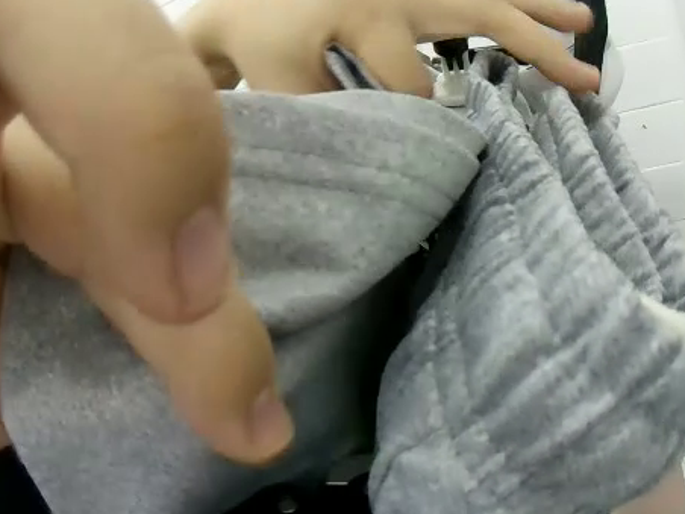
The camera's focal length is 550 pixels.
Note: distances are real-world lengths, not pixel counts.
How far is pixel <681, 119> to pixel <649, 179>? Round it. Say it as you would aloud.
Nineteen centimetres.
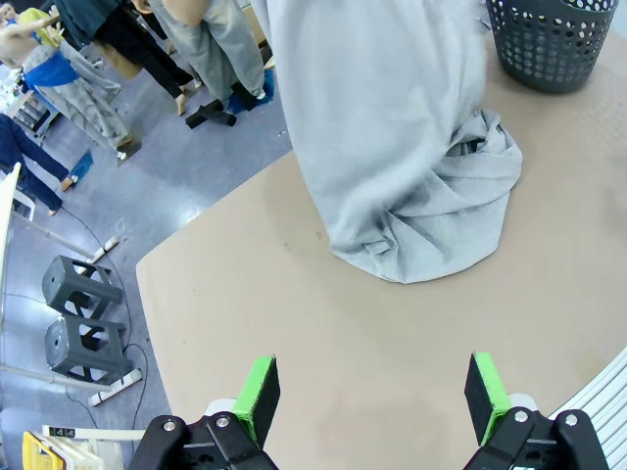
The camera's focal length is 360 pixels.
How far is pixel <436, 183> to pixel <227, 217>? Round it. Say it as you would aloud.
Thirty-six centimetres.
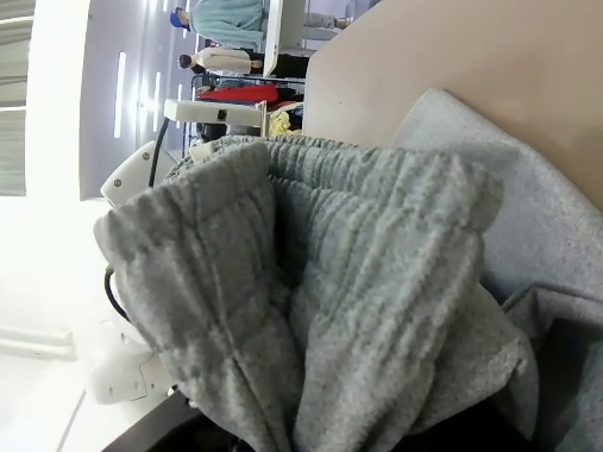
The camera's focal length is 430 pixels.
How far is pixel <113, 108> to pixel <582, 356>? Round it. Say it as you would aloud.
Five hundred twenty-one centimetres.
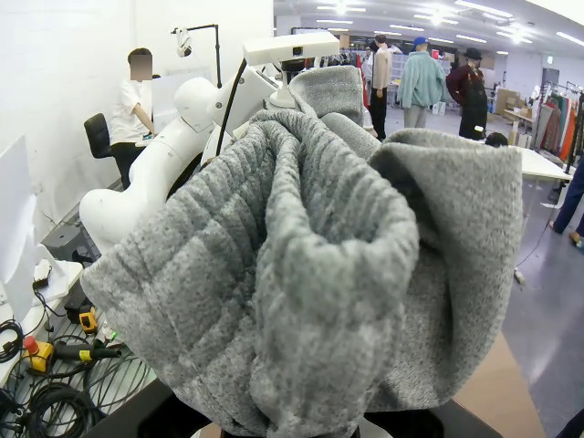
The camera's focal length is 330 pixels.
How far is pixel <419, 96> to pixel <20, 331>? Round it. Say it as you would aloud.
Three hundred eighty-four centimetres.
